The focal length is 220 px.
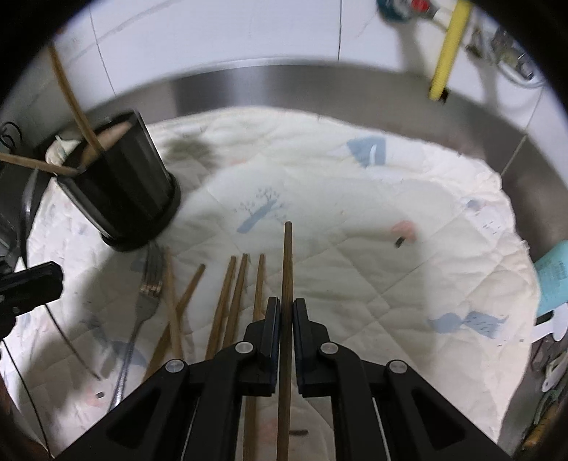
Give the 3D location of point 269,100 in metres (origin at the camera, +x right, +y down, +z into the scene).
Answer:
(-0.017, -0.152, 0.228)

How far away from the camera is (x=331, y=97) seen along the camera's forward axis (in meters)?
0.216

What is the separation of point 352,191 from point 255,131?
0.130 metres

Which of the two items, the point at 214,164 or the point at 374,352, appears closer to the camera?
the point at 374,352

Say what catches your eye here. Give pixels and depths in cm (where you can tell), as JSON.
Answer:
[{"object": "cream quilted mat", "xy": [356, 230], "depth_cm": 19.3}, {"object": "blue bottle", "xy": [556, 281]}, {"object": "fork", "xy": [150, 284], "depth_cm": 17.3}]

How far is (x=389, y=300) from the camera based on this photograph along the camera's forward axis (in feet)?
0.515

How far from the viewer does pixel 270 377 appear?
0.215ft

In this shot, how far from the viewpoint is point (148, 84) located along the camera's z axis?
0.673 ft

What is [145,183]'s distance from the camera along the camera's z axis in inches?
6.72

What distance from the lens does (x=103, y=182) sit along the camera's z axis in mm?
131

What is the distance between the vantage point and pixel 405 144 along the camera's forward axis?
0.712 ft

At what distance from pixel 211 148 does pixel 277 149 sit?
0.289 ft

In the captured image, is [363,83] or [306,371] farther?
[363,83]

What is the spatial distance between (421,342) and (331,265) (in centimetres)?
10.0

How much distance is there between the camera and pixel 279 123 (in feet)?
0.769

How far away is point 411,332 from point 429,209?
5.06 inches

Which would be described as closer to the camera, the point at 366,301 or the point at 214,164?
the point at 366,301

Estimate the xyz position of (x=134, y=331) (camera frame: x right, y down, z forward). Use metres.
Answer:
(-0.131, 0.086, 0.147)
